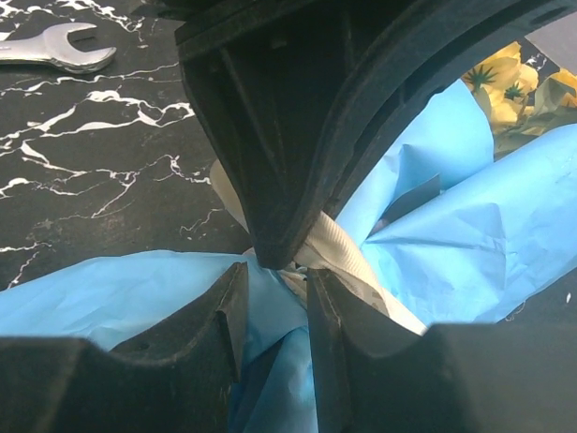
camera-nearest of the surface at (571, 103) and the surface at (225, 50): The surface at (225, 50).
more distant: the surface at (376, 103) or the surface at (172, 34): The surface at (172, 34).
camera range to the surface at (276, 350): 6.1in.
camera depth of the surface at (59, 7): 12.3in.
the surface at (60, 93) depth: 10.6in.
